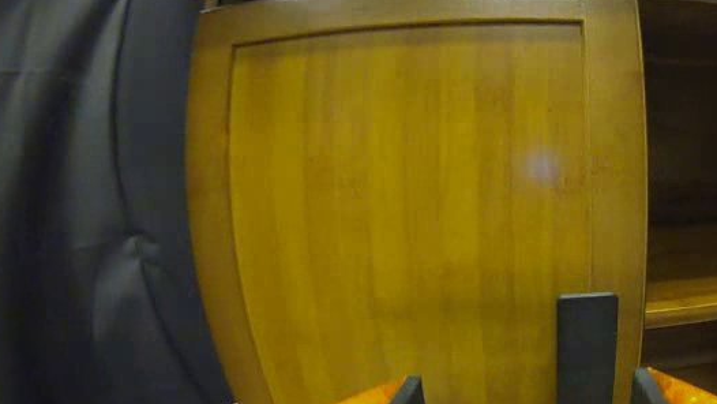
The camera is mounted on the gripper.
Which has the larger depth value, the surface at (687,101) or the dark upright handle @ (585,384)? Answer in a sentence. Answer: Depth comparison of the surface at (687,101) and the dark upright handle @ (585,384): the farther is the surface at (687,101).
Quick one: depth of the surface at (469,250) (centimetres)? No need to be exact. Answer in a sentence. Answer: The camera is separated from the surface at (469,250) by 23 cm.
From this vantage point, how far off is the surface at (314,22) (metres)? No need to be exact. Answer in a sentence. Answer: The range from the camera to the surface at (314,22) is 0.24 m.
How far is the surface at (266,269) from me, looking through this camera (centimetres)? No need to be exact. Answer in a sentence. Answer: The surface at (266,269) sits 27 cm from the camera.
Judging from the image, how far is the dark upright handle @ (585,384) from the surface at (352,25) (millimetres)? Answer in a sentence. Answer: The distance separating the dark upright handle @ (585,384) and the surface at (352,25) is roughly 270 mm.
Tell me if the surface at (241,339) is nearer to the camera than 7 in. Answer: No.
